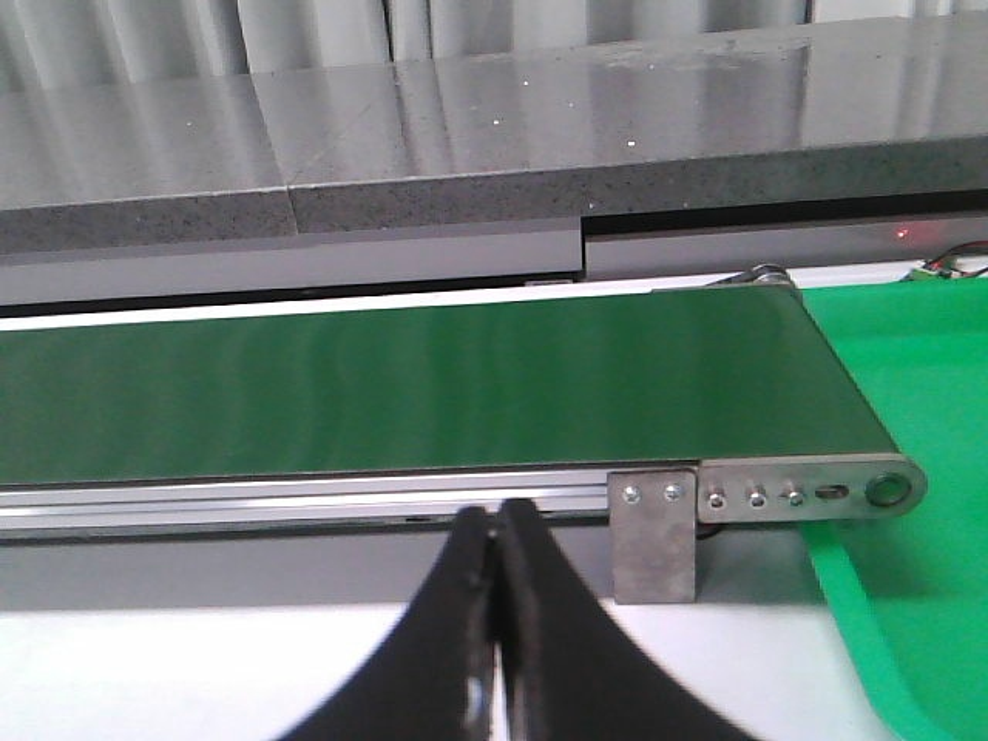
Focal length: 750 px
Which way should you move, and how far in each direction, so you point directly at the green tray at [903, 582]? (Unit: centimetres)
right: 17.2 cm, then down: 13.2 cm
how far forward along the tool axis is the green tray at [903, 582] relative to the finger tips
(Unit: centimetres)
16.5 cm
